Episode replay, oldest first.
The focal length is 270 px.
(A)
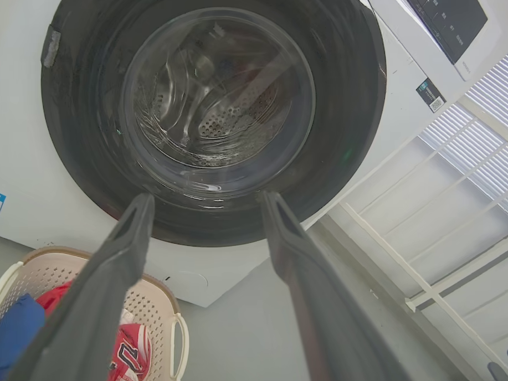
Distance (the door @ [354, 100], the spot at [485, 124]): 2.252 m
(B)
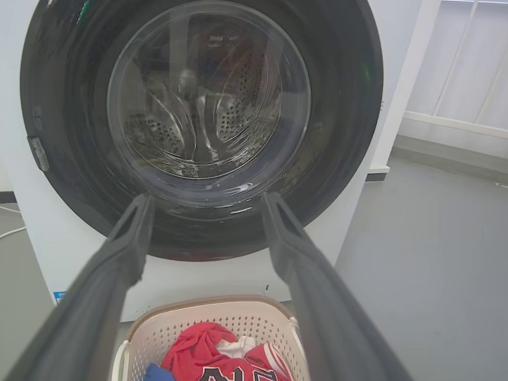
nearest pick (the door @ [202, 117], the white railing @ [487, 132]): the door
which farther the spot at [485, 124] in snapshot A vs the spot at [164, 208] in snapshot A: the spot at [485, 124] in snapshot A
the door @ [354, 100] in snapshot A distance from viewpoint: 0.412 m
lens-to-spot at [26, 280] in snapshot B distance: 0.648 m
